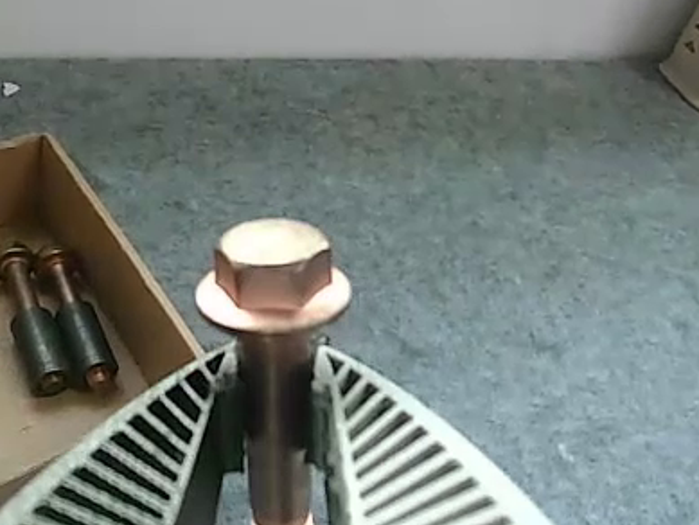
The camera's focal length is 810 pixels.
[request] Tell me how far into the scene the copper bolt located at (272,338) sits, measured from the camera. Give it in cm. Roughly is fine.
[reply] roughly 11 cm
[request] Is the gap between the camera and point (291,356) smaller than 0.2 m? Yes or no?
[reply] yes
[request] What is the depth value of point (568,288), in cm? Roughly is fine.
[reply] roughly 46 cm
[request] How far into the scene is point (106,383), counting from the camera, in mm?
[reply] roughly 326 mm
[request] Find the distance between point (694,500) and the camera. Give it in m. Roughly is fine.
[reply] roughly 0.38 m
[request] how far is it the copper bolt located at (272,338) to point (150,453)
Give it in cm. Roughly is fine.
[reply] roughly 2 cm
